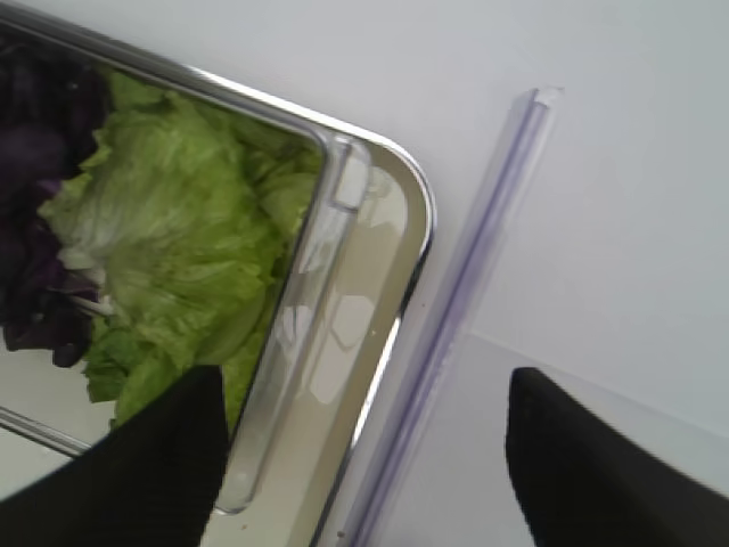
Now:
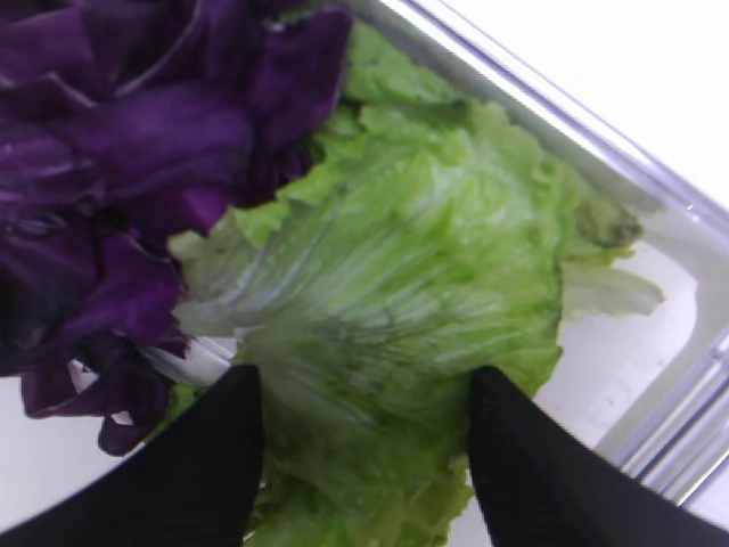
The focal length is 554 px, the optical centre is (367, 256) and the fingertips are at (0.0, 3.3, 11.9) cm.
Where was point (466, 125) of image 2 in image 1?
[172, 110]
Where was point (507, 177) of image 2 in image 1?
[202, 130]
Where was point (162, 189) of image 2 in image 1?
[27, 184]
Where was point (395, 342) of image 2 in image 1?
[175, 243]
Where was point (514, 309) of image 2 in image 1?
[233, 206]
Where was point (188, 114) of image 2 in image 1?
[29, 140]
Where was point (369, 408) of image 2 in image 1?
[174, 291]
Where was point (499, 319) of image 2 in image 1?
[227, 215]
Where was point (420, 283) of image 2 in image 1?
[183, 205]
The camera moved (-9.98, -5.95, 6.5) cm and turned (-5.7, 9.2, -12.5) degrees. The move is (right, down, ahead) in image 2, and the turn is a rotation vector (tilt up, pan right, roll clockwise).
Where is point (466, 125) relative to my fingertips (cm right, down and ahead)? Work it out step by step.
In image 1: (172, 110)
Lens distortion: small
With the camera's turn undone = (172, 110) rotated by (5.7, -9.2, 12.5) degrees = (104, -17)
Disparity in x = 104 - 466 = -362 px
Pixels from centre = 104 - 367 = -263 px
Depth = (focal length * move right - pixels from centre * move ahead) / disparity = (554 * (-9.98) - (-263) * 6.5) / (-362) = (-5528.92 - (-1709.5)) / (-362) = -3819.42 / (-362) = 10.6 cm
Right of the camera = (x - centre x) * depth / focal length = (466 - 367) * 10.6 / 554 = 1.9 cm
Down from the camera = (y - centre y) * depth / focal length = (125 - 256) * 10.6 / 554 = -2.5 cm
From the fingertips = (right, down, depth) - fingertips = (1.9, -2.5, 10.6) - (0.0, 3.3, 11.9) = (1.9, -5.8, -1.3) cm
Between the fingers? no
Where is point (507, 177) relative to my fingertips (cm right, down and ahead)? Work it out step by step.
In image 1: (202, 130)
Lens distortion: small
With the camera's turn undone = (202, 130) rotated by (5.7, -9.2, 12.5) degrees = (134, 15)
Disparity in x = 134 - 507 = -373 px
Pixels from centre = 134 - 367 = -233 px
Depth = (focal length * move right - pixels from centre * move ahead) / disparity = (554 * (-9.98) - (-233) * 6.5) / (-373) = (-5528.92 - (-1514.5)) / (-373) = -4014.42 / (-373) = 10.8 cm
Right of the camera = (x - centre x) * depth / focal length = (507 - 367) * 10.8 / 554 = 2.7 cm
Down from the camera = (y - centre y) * depth / focal length = (177 - 256) * 10.8 / 554 = -1.5 cm
From the fingertips = (right, down, depth) - fingertips = (2.7, -1.5, 10.8) - (0.0, 3.3, 11.9) = (2.7, -4.8, -1.1) cm
Between the fingers? no
